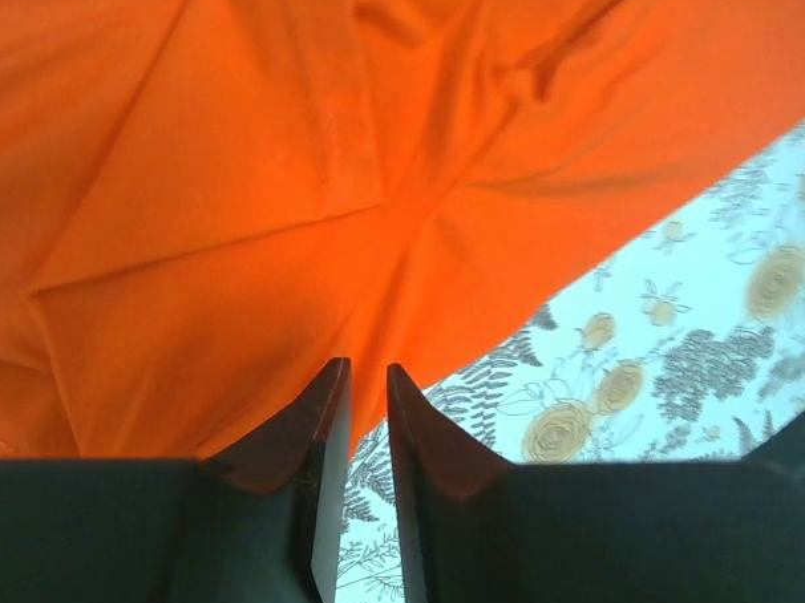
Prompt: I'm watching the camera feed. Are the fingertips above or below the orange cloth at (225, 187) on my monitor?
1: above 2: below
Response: 2

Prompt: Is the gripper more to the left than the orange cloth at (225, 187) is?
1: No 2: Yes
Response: 1

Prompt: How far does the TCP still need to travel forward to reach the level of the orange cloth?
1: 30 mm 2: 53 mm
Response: 2

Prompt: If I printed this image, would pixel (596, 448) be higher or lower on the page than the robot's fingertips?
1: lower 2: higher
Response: 1

